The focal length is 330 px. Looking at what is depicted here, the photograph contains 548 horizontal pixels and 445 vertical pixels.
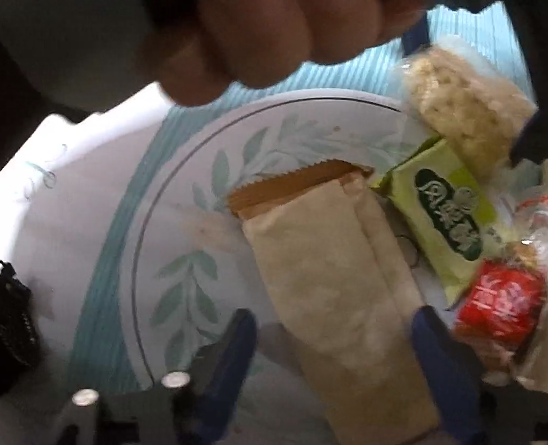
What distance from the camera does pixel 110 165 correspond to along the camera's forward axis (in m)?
0.150

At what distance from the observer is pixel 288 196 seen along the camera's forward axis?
0.132 m

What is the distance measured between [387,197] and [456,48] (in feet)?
0.326

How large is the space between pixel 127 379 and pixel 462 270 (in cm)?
15.0

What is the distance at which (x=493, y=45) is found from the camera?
0.179 m

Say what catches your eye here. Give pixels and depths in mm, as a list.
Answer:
- red packet [501,306]: 94 mm
- green packet [445,215]: 122 mm
- leaf-patterned plate [172,236]: 139 mm
- brown paper packet [332,289]: 118 mm

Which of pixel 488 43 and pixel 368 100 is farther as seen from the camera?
pixel 488 43

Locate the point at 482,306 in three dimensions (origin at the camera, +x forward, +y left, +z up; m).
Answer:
(0.101, -0.077, -0.032)

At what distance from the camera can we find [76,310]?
130mm

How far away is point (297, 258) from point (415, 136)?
91 millimetres

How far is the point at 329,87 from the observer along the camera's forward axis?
161mm

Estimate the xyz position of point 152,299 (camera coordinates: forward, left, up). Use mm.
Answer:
(132, 53, -32)

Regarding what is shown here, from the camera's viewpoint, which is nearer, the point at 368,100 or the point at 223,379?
the point at 223,379

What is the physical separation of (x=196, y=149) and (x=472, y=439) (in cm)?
15.3

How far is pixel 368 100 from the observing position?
6.26 inches

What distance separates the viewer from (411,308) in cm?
11.3

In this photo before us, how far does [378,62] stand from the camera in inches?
6.59

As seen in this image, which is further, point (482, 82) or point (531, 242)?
point (482, 82)
